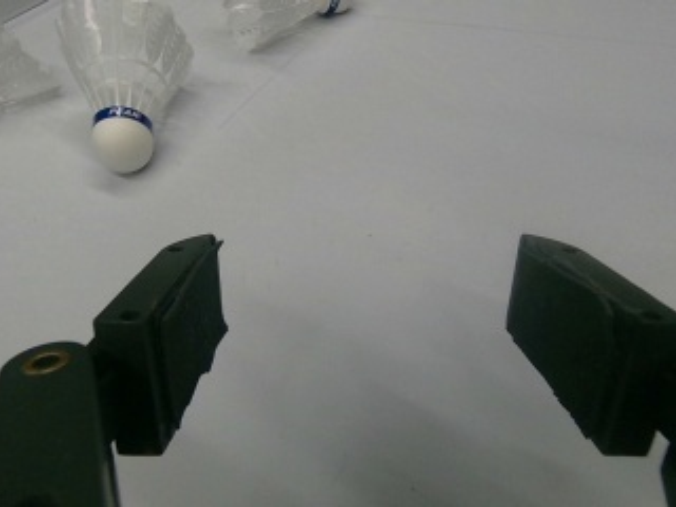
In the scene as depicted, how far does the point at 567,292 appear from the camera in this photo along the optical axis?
0.08 metres

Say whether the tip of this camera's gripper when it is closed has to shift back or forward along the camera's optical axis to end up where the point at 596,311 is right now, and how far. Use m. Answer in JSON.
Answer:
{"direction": "back", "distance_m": 0.035}

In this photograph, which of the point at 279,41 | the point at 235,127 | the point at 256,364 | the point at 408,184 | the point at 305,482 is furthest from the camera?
the point at 279,41

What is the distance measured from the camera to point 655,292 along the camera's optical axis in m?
0.15

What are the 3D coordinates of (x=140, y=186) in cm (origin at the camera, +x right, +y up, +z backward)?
(-8.9, 3.0, -20.3)

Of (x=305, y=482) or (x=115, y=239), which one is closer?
(x=305, y=482)

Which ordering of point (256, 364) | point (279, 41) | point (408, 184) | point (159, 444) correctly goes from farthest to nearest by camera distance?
point (279, 41), point (408, 184), point (256, 364), point (159, 444)

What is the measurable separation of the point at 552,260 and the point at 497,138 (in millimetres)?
131

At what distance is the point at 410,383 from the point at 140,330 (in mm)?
90

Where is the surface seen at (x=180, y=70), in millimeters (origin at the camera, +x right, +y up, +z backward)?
(-81, 94, -234)

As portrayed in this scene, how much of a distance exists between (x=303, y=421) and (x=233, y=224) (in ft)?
0.28

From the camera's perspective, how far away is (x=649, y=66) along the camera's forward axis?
0.770 ft

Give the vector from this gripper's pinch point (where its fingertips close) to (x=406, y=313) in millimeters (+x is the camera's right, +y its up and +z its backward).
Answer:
(16, -11, -39)

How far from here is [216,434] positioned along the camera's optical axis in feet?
0.43

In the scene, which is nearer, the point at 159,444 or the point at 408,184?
the point at 159,444

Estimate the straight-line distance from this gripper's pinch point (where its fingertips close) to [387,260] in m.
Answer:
0.06

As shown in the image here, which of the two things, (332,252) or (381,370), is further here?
(332,252)

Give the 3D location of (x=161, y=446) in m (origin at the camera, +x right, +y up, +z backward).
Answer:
(-0.028, -0.031, -0.072)

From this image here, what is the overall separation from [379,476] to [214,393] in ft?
0.18

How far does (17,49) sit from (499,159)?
0.26 m

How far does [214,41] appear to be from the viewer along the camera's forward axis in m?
0.29

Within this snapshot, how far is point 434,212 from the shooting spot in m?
0.18

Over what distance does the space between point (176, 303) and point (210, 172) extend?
14.1cm

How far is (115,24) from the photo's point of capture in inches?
8.01

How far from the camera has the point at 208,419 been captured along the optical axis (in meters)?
0.13

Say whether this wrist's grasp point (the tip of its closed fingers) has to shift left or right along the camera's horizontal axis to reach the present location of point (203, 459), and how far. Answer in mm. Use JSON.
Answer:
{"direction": "left", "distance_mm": 44}

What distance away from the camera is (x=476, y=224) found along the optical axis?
6.83 inches
